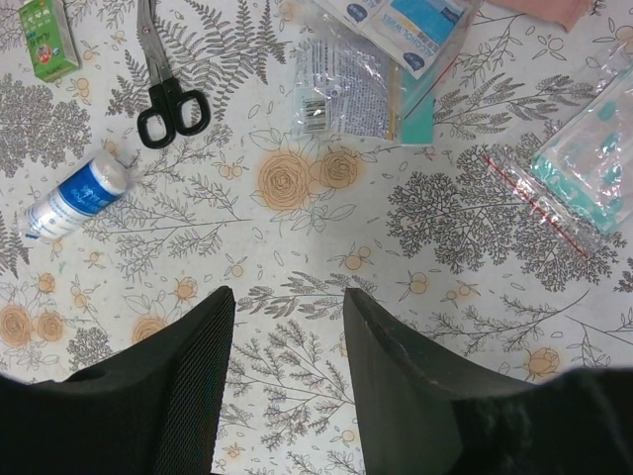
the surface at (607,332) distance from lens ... 27.8 cm
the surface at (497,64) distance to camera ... 28.2 cm
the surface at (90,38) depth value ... 34.3 cm
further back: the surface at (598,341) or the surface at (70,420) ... the surface at (598,341)
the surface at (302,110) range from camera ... 29.6 cm
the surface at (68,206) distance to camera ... 32.1 cm
